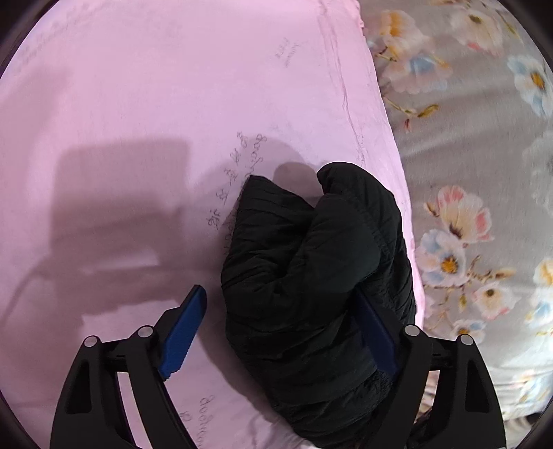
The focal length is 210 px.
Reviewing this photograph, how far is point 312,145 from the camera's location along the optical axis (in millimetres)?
240

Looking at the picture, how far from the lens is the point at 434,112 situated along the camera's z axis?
0.37m

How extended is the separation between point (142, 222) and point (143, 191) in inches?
0.70

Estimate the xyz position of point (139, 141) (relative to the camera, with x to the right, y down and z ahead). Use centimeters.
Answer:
(-8.0, -5.2, 9.7)

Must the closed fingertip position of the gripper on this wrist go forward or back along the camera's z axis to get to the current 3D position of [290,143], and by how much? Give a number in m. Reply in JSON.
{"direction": "forward", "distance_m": 0.077}

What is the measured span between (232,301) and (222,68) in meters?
0.19

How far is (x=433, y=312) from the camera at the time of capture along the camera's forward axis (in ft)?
1.97

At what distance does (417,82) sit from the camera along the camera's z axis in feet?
1.19

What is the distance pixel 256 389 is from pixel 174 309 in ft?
0.42

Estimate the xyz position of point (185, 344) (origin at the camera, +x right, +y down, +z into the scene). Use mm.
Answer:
(-43, 52, 83)

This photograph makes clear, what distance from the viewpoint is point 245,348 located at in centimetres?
11.7

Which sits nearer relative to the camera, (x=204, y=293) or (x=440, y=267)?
(x=204, y=293)

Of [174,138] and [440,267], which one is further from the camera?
[440,267]

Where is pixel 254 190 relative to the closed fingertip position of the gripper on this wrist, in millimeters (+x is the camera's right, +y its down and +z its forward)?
(-16, -65, 23)

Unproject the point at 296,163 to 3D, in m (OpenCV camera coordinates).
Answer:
(0.020, -0.071, 0.213)

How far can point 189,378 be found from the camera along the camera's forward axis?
11.7 centimetres

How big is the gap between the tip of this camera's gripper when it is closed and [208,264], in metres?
0.05

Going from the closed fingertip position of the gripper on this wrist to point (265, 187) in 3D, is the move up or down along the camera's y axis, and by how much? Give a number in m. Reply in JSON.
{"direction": "up", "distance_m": 0.067}

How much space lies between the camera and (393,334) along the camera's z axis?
0.237 ft

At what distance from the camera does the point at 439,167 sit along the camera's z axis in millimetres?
433

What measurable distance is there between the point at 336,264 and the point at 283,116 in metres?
0.17

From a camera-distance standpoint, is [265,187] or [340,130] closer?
[265,187]

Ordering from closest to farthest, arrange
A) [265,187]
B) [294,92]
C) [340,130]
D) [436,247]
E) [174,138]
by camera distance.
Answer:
[174,138]
[265,187]
[294,92]
[340,130]
[436,247]

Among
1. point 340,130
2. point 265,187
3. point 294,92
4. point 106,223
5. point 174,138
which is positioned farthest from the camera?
point 340,130

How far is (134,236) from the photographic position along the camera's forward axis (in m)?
0.10

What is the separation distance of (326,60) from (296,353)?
1.352 feet

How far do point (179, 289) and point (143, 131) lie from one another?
99mm
